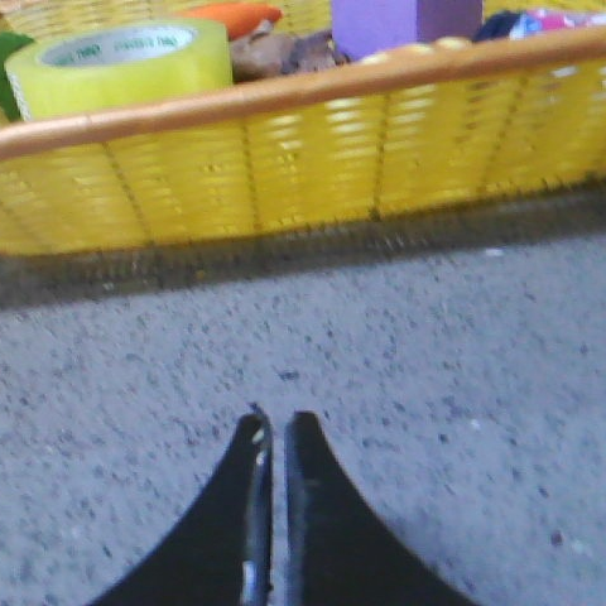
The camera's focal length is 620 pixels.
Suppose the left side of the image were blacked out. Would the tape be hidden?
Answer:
yes
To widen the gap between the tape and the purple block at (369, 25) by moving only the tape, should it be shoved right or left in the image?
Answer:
left
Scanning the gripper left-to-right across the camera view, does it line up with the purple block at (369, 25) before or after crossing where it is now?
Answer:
after
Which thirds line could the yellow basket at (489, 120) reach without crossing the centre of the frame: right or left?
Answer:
right
